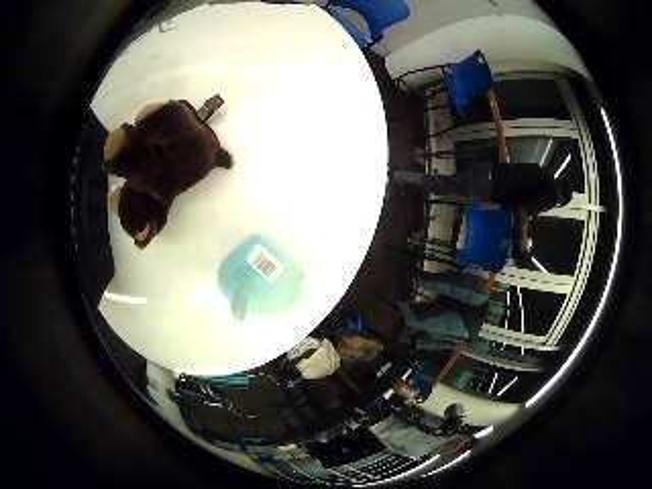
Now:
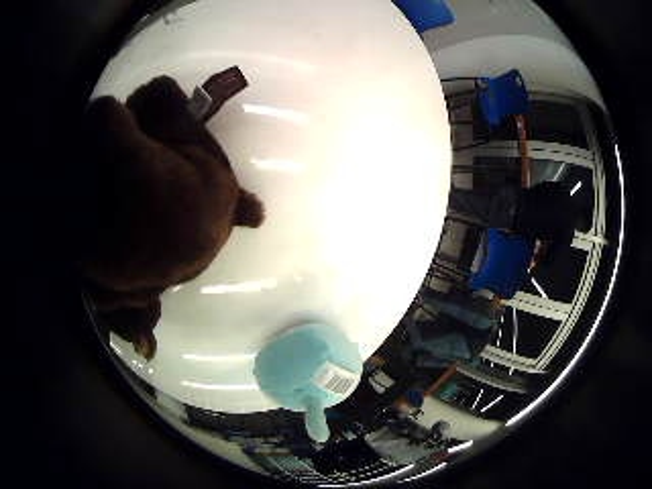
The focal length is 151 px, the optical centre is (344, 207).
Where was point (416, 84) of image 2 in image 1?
[340, 78]
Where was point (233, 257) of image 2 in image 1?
[216, 188]
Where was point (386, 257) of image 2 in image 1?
[322, 200]
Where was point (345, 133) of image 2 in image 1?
[278, 118]
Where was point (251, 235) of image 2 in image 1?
[226, 175]
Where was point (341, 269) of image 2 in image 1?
[283, 203]
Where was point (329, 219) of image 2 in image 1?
[271, 167]
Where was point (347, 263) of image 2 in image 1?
[287, 199]
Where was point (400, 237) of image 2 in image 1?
[333, 186]
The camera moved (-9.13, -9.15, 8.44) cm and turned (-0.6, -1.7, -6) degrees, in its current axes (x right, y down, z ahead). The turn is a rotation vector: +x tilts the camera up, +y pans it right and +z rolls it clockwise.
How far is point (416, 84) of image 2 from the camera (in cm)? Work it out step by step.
In image 1: (340, 78)
Lens distortion: too large to triangulate
Depth ≈ 19.4 cm
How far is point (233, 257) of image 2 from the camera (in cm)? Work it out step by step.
In image 1: (216, 188)
Lens distortion: too large to triangulate
Depth ≈ 10.5 cm
